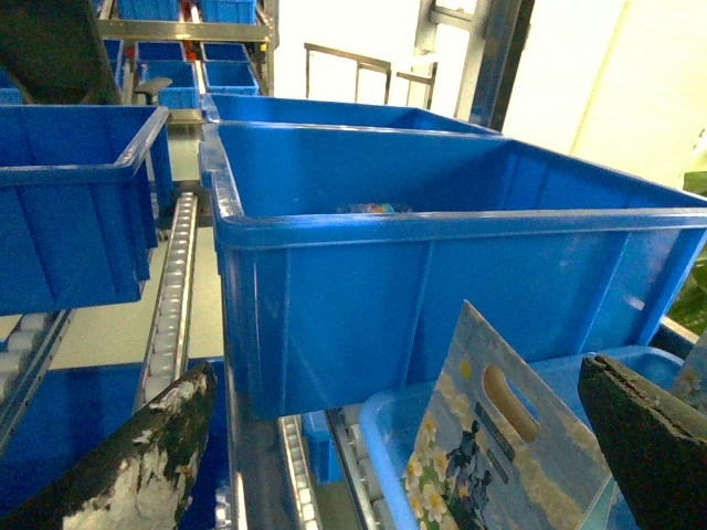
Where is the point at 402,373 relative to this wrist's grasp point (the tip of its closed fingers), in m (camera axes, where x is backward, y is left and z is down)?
(-0.265, -0.023, 0.058)

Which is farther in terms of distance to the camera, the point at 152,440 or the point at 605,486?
the point at 605,486

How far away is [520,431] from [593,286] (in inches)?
9.26

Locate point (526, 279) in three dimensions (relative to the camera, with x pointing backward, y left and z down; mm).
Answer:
(-364, -133, 4)

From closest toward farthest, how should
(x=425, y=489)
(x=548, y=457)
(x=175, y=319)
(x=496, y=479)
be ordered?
(x=548, y=457) < (x=496, y=479) < (x=425, y=489) < (x=175, y=319)

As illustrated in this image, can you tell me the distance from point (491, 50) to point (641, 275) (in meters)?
0.551

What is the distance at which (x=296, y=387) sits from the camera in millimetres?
335

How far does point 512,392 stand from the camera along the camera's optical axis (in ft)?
0.734

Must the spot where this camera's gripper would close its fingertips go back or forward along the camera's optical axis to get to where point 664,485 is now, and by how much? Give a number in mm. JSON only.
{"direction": "back", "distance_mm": 23}

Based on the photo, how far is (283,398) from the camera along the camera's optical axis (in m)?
0.334

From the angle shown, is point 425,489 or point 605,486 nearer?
point 605,486

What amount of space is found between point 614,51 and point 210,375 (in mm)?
1756

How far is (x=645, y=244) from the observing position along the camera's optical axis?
0.398m

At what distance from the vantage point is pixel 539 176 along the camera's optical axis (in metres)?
0.650

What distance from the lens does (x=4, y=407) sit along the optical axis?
400mm

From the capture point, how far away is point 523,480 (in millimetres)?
212

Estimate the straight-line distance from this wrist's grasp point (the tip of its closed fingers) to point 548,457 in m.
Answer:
0.134

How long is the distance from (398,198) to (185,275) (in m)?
0.331

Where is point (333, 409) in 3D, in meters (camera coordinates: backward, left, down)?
(-0.362, 0.025, 0.109)

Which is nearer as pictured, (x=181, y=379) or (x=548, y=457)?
(x=181, y=379)

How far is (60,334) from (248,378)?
1.129 ft

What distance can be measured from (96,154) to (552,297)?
2.591ft

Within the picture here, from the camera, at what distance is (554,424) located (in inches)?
7.60

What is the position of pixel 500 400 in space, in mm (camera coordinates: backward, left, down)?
(-230, -71, 65)

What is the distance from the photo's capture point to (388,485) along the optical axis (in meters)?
0.292

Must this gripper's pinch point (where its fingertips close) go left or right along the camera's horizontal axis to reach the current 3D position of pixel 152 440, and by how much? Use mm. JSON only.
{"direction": "left", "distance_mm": 44}

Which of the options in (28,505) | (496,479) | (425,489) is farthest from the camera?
(425,489)
